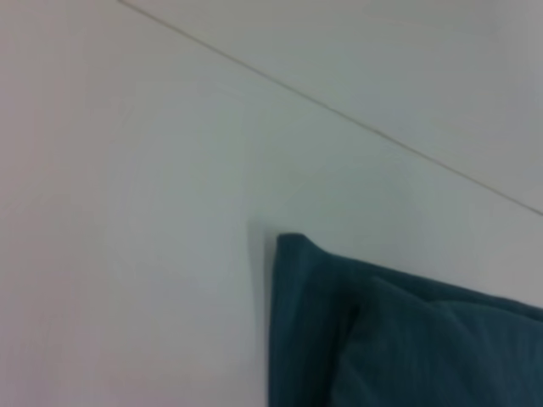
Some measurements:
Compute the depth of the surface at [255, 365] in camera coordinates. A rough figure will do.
21 centimetres.
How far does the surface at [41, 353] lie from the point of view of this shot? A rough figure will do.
17 centimetres.
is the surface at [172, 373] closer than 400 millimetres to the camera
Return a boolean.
True
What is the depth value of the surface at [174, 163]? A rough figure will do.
23 centimetres.
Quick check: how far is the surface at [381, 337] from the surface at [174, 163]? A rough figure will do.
12 centimetres.
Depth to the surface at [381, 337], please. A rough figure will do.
23 centimetres.
